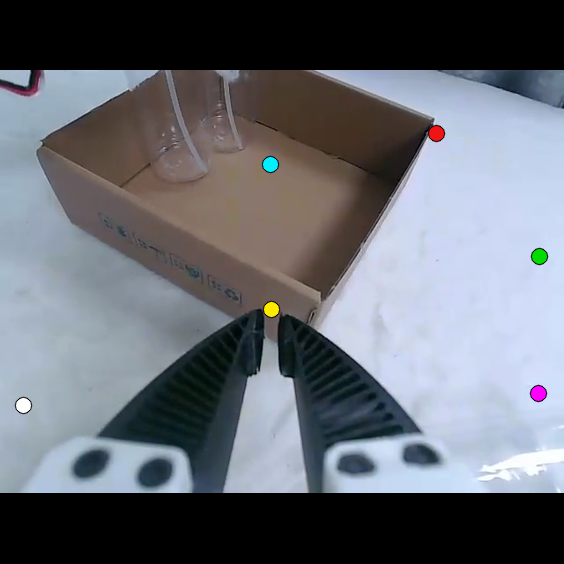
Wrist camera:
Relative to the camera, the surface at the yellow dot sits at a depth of 0.180 m.
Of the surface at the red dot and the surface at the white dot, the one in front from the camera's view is the surface at the white dot.
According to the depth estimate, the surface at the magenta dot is 0.206 m from the camera.
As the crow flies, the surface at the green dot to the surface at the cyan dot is 0.193 m.
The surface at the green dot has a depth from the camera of 0.264 m.
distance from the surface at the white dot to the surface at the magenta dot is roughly 0.248 m
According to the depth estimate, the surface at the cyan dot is 0.286 m from the camera.
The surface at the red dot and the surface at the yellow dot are 0.245 m apart.
